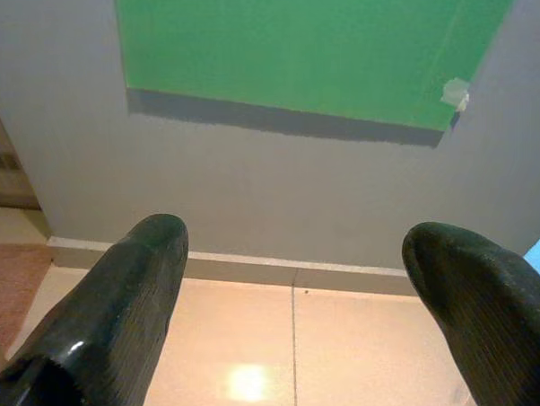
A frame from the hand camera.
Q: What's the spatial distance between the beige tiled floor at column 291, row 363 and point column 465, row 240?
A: 89.3 centimeters.
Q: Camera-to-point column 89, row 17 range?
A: 58.1 centimeters.
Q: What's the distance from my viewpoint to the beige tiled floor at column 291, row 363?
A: 88.7 centimeters.
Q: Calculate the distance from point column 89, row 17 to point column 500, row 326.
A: 69.0 centimeters.
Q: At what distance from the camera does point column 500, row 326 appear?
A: 6.4 centimeters.
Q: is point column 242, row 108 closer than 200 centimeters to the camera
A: Yes.
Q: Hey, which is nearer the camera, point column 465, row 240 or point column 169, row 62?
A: Point column 465, row 240.
